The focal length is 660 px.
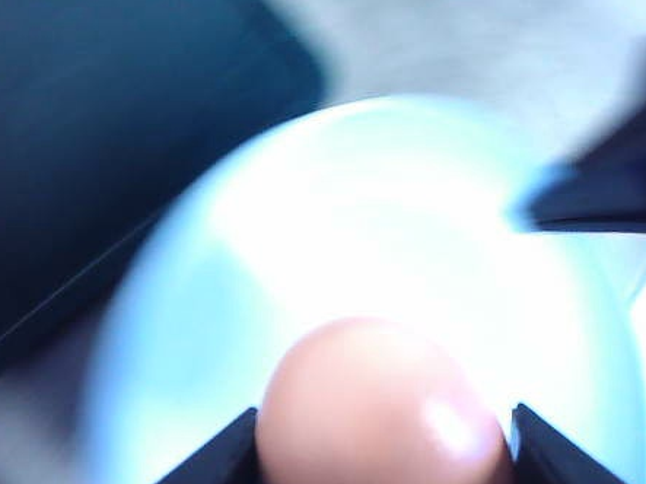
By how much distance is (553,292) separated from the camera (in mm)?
270

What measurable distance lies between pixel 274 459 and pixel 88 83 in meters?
0.260

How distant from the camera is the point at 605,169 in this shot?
8.92 inches

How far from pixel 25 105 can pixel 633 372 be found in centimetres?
29.3

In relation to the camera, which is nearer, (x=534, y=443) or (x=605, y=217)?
(x=534, y=443)

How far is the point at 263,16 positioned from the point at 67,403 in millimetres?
218

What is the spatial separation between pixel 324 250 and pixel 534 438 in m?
0.168

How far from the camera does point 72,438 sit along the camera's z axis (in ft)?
0.901

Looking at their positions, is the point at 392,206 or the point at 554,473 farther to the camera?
the point at 392,206

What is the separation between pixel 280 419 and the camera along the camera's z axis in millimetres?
108

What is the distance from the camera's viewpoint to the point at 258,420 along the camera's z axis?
0.114 metres

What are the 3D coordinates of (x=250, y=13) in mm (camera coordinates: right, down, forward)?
(-38, -121, 365)

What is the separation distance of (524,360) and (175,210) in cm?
17.0

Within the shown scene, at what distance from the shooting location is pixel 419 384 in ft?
0.348

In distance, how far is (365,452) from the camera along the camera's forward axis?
0.099 metres

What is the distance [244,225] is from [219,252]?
0.049ft

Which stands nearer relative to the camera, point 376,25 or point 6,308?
point 6,308

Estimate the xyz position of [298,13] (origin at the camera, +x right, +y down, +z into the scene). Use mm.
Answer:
(-13, -128, 380)

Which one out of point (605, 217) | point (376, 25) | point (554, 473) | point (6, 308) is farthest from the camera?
point (376, 25)

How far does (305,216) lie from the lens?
27.4 centimetres

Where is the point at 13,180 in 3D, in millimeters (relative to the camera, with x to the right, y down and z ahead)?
(-129, -26, 297)

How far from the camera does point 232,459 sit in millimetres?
103

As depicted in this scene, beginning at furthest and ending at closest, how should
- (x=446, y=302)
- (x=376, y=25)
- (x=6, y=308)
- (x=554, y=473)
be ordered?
1. (x=376, y=25)
2. (x=6, y=308)
3. (x=446, y=302)
4. (x=554, y=473)
